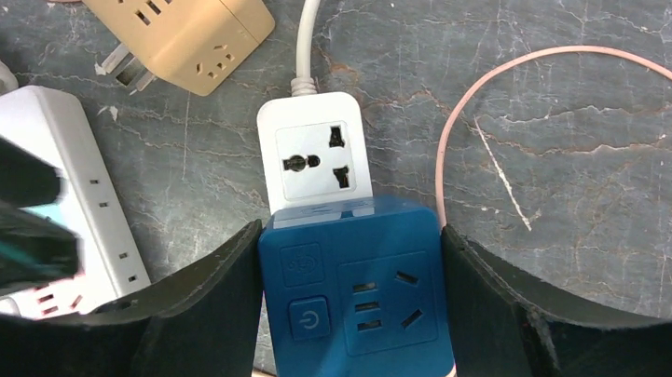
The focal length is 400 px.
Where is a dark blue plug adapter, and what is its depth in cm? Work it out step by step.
Pixel: (349, 251)
Edges: (267, 311), (442, 285)
Size in the image = sqrt((442 - 267)^2 + (311 - 285)^2) = 177 px
Physical size: about 5.6 cm
Depth = focal length * physical size / size in the image = 400 * 5.6 / 177 = 12.7 cm
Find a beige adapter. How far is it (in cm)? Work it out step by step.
Pixel: (182, 9)
Edges: (109, 28), (272, 28)
Size in the image = 272 - 109 = 163 px
Physical size: about 7.4 cm
Depth = focal length * physical size / size in the image = 400 * 7.4 / 163 = 18.2 cm
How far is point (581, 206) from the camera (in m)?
0.219
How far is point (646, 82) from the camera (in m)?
0.216
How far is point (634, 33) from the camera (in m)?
0.215
